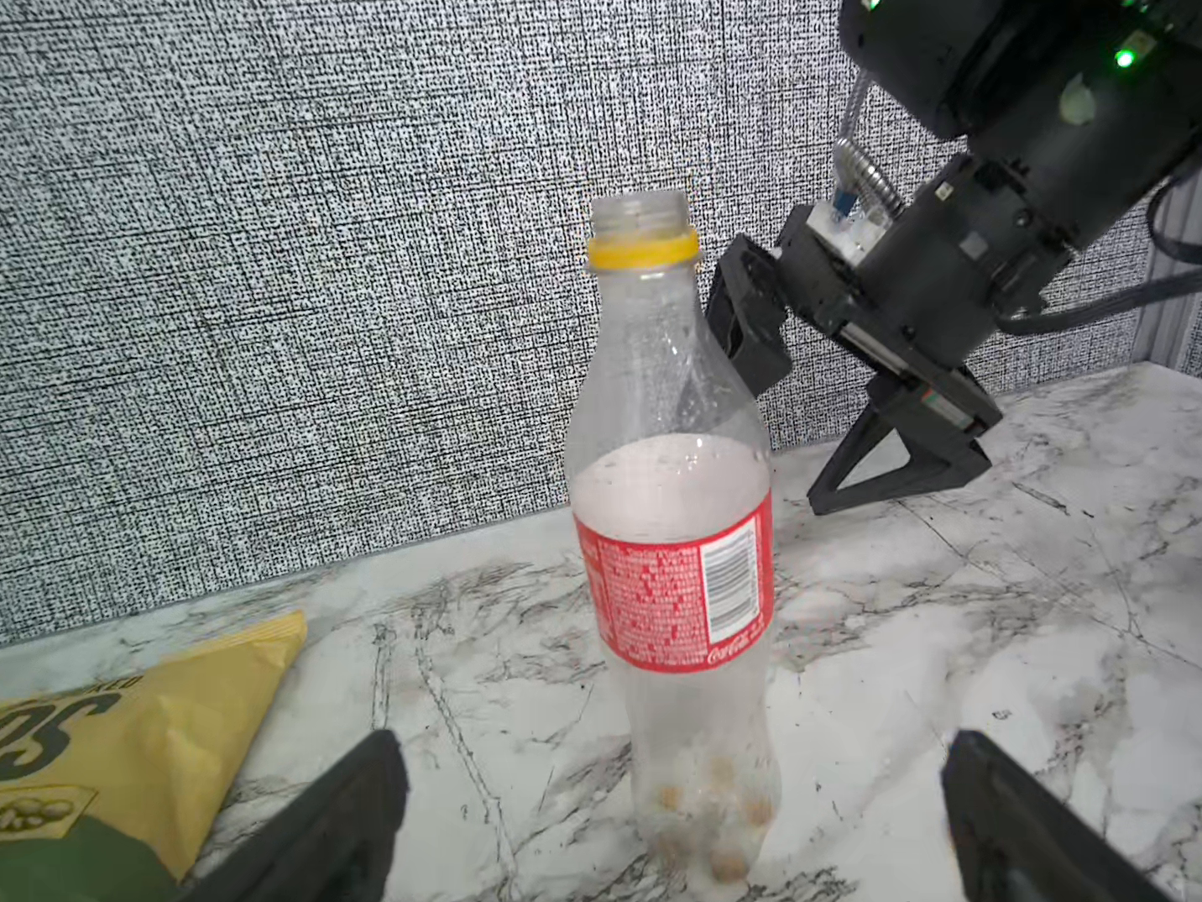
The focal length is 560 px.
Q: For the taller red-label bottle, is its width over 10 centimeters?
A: No.
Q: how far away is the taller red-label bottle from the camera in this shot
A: Around 14.3 centimeters.
